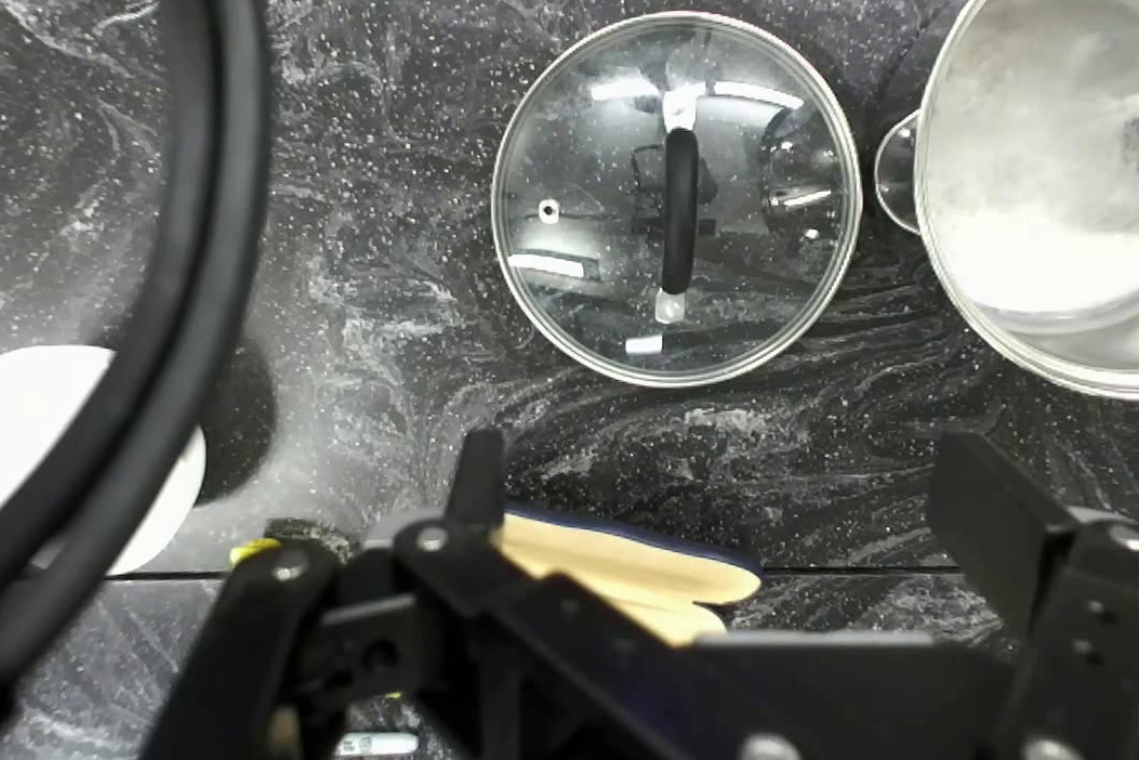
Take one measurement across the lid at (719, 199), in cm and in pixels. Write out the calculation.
Actual size: about 17.0 cm
Edges: (492, 199), (860, 199)
Apparent size = 860 - 492 = 368 px
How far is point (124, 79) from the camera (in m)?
0.383
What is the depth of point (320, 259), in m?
0.395
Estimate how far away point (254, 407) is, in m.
0.417
